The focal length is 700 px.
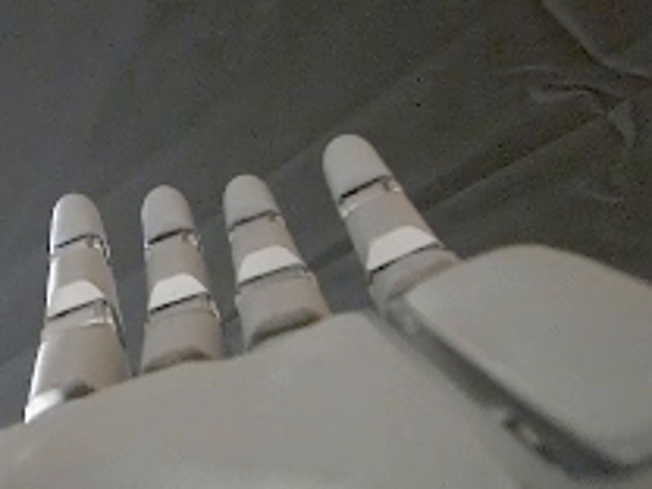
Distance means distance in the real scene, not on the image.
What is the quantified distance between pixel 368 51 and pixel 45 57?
0.36 meters

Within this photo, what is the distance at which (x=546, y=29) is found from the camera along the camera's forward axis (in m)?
0.59

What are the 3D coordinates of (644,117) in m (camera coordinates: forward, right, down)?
(0.560, 0.193, -0.080)

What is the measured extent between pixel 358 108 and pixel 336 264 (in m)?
0.12

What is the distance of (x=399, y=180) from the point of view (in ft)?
1.94

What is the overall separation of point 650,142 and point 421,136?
0.14 metres

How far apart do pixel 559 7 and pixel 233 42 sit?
0.833 ft

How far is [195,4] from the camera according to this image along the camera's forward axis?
2.267 feet

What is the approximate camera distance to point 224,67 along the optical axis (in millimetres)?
664

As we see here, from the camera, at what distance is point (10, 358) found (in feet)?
2.13

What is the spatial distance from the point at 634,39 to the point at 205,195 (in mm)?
321

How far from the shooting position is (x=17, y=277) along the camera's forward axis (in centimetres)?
67.4

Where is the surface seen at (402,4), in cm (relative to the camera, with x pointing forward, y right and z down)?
(62.6, 5.6, -18.3)

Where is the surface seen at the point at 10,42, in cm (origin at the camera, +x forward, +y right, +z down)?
(76.3, -36.8, -22.4)

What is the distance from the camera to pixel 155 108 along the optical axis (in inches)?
26.60

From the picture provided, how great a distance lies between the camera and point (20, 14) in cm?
77.0

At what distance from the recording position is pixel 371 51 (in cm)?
62.4
